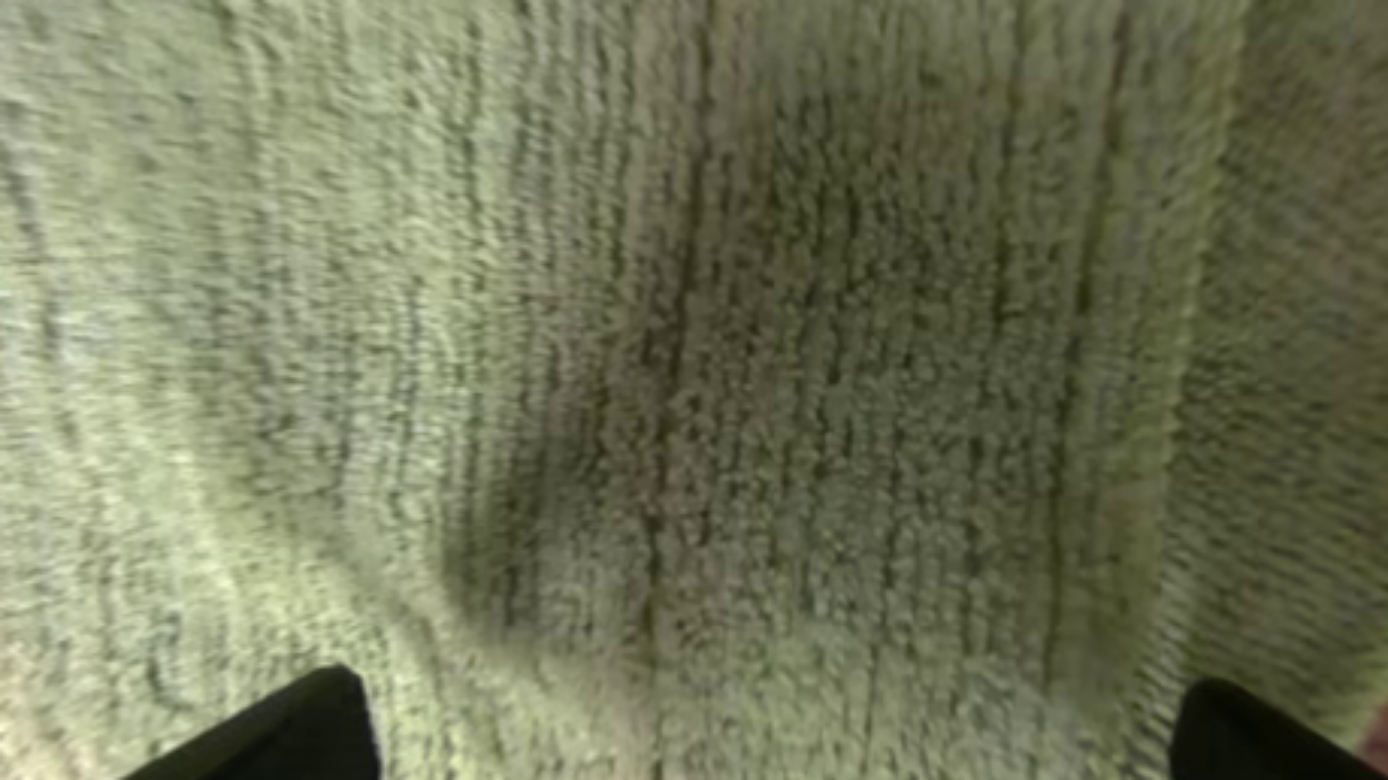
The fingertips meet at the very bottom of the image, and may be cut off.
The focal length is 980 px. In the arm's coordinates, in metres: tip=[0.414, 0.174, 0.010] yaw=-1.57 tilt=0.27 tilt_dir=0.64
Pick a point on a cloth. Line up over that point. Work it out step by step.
Cloth: at (790, 309)
Going straight down, the gripper lands at: (790, 664)
Offset right in the image ≈ 0.000 m
Offset up in the image ≈ 0.041 m
Image right, in the arm's axes = (cos(yaw), sin(yaw)) = (cos(-1.57), sin(-1.57)) = (0.001, -1.000)
Image up, in the arm's axes = (-sin(yaw), cos(yaw)) = (1.000, 0.001)
Move = offset right * image right + offset up * image up = 0.000 * (0.001, -1.000) + 0.041 * (1.000, 0.001) = (0.041, 0.000) m
New position = tip + move = (0.414, 0.174) + (0.041, 0.000) = (0.455, 0.174) m
Distance to move = sqrt(0.041^2 + 0.000^2) = 0.041 m
Lined up to begin with (within 0.02 m)? 0.041 >= 0.02, so no
